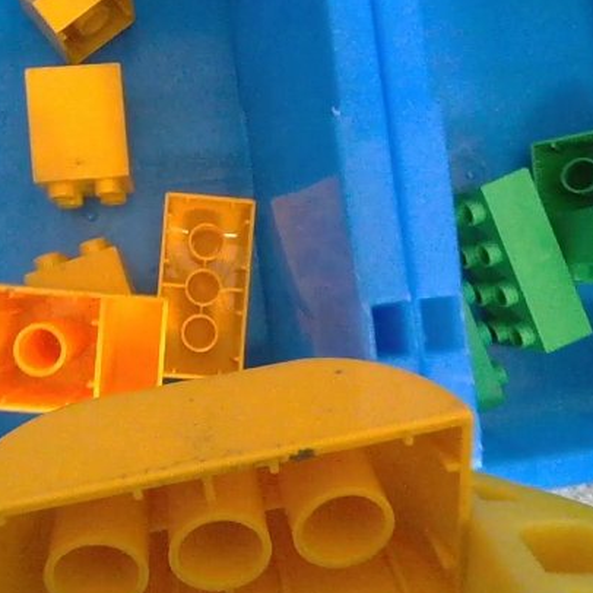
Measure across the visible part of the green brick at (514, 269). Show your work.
Real size ≈ 6.2 cm
Endpoints: (481, 187), (548, 351)
Apparent size = √((548 − 481)² + (351 − 187)²) = 177 px
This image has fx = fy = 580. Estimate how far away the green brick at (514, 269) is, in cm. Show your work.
Depth = focal length × real size / apparent size = 580 × 6.2 / 177 = 20.3 cm
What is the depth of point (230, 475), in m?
0.076
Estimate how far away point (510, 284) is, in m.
0.203
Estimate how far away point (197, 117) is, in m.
0.224
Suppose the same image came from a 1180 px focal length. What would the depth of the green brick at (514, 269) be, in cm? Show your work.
Depth = focal length × real size / apparent size = 1180 × 6.2 / 177 = 41.3 cm
